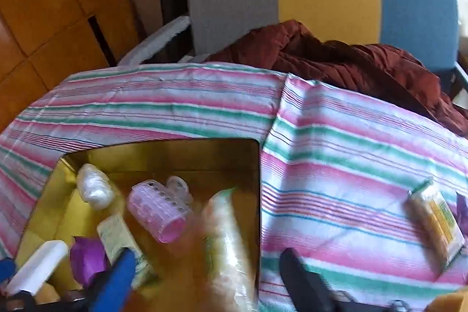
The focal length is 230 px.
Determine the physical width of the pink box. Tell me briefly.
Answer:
Somewhere near 62 millimetres.
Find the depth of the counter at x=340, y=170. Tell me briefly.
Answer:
About 229 millimetres from the camera.
